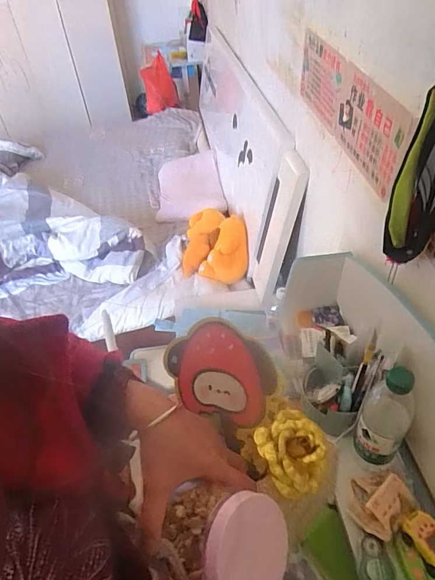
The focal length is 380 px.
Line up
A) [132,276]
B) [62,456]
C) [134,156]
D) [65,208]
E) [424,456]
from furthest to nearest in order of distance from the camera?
[134,156] → [65,208] → [132,276] → [424,456] → [62,456]

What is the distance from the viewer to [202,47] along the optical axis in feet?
7.45

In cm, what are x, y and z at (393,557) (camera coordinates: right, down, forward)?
(23.6, 35.7, 50.9)

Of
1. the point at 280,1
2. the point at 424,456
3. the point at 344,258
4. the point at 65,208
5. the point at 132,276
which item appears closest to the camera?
the point at 424,456

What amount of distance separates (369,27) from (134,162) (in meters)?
1.47

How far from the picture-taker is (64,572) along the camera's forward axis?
26.4 centimetres

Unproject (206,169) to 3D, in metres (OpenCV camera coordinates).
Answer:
(-0.053, -0.560, 1.773)

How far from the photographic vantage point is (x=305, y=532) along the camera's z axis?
600 mm

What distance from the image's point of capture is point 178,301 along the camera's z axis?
4.313 feet

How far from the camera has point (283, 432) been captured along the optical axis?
1.175 feet

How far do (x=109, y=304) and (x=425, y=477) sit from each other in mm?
1046

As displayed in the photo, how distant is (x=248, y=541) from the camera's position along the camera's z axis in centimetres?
31.4

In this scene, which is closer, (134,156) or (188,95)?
(134,156)

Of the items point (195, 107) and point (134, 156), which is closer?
point (134, 156)

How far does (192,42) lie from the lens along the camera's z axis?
2.30 meters

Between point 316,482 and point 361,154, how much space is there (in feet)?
1.76

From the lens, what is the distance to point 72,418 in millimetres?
315

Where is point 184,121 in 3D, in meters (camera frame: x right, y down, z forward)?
(-0.197, -1.008, 2.282)

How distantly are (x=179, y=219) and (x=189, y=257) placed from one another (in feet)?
0.92

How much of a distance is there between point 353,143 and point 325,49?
202 millimetres

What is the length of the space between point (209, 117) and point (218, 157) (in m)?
0.72

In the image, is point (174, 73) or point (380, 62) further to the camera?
point (174, 73)

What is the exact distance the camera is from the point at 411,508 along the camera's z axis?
0.54m
